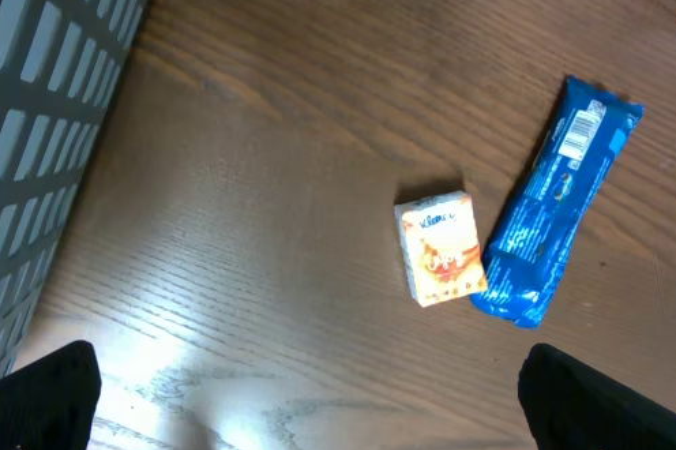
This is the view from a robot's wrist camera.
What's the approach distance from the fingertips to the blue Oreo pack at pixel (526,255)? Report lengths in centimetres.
21.2
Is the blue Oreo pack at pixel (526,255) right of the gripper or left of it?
right
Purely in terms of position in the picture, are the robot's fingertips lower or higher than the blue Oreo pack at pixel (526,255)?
lower
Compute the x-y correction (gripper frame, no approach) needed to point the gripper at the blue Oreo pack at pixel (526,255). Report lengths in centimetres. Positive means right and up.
(16.5, -10.4)
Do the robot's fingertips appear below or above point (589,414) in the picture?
above
